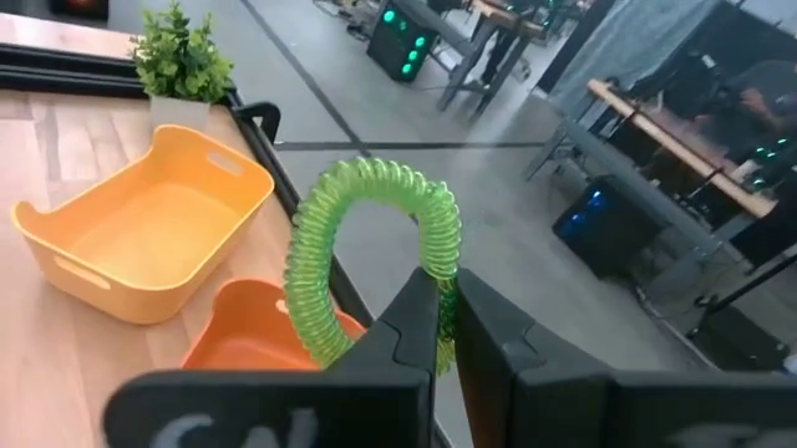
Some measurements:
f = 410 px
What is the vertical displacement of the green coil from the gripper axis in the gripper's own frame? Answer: Should be 0.029 m up.
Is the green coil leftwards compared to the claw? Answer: Yes.
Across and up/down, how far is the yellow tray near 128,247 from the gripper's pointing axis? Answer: Shift 0.282 m to the left and 0.106 m down.
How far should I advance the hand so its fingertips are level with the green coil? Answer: 0.008 m ahead.
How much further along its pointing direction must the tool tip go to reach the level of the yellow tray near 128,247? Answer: Approximately 0.273 m.
